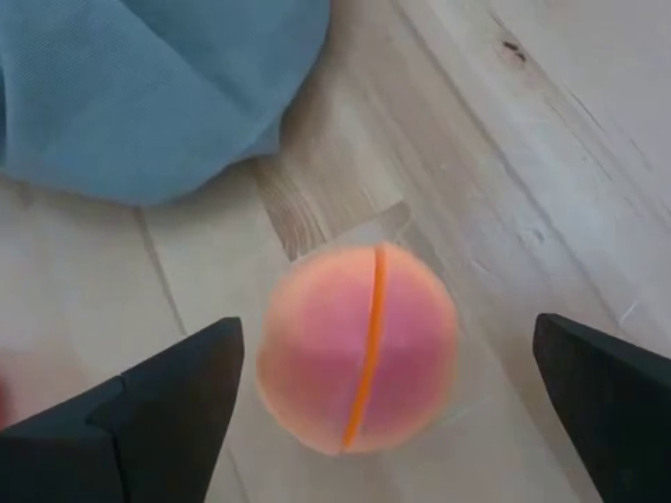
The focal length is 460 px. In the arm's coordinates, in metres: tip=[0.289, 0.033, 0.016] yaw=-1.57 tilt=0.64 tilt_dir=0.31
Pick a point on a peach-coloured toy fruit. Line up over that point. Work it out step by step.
Peach-coloured toy fruit: at (359, 344)
Going straight down, the gripper lands at: (390, 331)
Error right in the image ≈ -0.006 m
Error up in the image ≈ -0.004 m
Image right, in the arm's axes = (cos(yaw), sin(yaw)) = (cos(-1.57), sin(-1.57)) = (0.001, -1.000)
Image up, in the arm's axes = (-sin(yaw), cos(yaw)) = (1.000, 0.001)
Move = error right × image right + error up × image up = -0.006 × (0.001, -1.000) + (-0.004) × (1.000, 0.001) = (-0.004, 0.006) m
Goal = tip + move = (0.289, 0.033) + (-0.004, 0.006) = (0.285, 0.039) m
Length of the move = √((-0.004)² + 0.006²) = 0.007 m
Lined up to begin with (within 0.02 m)? 0.007 < 0.02, so yes
